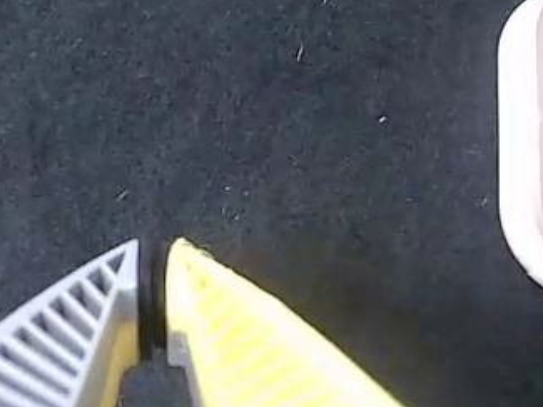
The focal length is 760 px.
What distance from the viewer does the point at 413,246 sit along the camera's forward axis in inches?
6.68

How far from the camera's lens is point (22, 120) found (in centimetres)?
17.2

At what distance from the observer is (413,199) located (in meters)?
0.173

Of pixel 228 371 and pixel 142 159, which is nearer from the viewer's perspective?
pixel 228 371

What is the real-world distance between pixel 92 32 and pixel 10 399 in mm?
111

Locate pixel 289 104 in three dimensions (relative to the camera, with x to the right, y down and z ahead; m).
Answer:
(0.004, -0.023, 0.177)

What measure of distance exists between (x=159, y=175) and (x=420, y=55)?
6.8cm

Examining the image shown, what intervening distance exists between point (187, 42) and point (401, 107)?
53 mm

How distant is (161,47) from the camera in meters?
0.179

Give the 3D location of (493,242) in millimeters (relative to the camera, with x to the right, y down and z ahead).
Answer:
(47, 8, 171)

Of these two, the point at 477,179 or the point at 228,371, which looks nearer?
the point at 228,371

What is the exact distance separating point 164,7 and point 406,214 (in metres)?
0.076

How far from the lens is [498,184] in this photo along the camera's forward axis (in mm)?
174

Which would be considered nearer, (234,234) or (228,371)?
(228,371)

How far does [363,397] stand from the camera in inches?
3.78

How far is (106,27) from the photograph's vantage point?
0.180 m

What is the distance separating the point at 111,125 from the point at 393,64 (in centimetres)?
6.8

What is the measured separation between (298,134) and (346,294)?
0.123 ft

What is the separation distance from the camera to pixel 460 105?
0.180m

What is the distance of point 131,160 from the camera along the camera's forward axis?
0.171m

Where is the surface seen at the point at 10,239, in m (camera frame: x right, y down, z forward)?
(-0.058, 0.008, 0.164)
